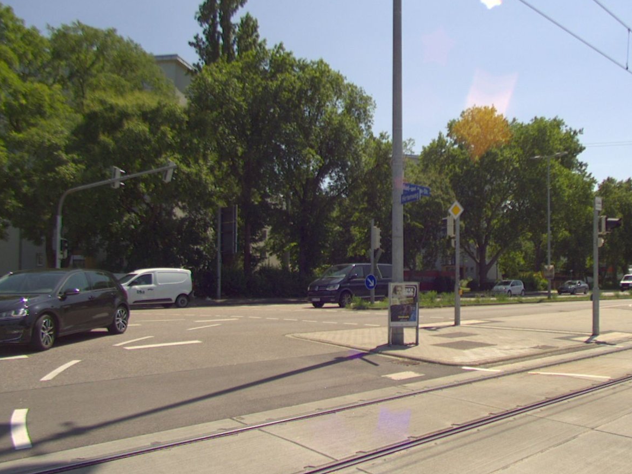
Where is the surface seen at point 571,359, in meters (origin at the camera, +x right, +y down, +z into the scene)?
(4.74, 2.19, 9.52)

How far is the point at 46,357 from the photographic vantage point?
9.42 meters

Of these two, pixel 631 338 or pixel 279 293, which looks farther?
pixel 279 293

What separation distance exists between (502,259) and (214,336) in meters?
58.9

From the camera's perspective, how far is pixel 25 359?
30.6 feet

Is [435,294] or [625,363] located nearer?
[625,363]

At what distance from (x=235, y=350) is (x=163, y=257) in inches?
925

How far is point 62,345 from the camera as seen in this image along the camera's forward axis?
34.5ft

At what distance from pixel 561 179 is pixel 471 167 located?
33.8ft

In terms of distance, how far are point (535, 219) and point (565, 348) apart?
47398 mm

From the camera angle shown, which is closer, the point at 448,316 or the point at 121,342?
the point at 121,342

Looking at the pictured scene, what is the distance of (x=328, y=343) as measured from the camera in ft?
36.6

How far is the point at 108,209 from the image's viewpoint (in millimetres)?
32005

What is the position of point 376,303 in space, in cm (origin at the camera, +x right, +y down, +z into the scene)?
(258, 271, 2249)

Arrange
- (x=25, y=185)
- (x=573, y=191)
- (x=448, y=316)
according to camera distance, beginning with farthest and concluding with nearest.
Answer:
(x=573, y=191)
(x=25, y=185)
(x=448, y=316)

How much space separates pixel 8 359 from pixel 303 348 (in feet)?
16.0

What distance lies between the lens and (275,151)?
3242 cm

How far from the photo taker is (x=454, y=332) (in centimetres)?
1345

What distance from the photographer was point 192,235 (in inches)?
1361

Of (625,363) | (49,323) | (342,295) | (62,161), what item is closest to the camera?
(625,363)

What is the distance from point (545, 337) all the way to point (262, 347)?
6.78 metres

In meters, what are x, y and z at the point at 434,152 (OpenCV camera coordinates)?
(12.19, -8.42, 54.86)

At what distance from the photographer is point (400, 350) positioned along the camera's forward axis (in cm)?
1020
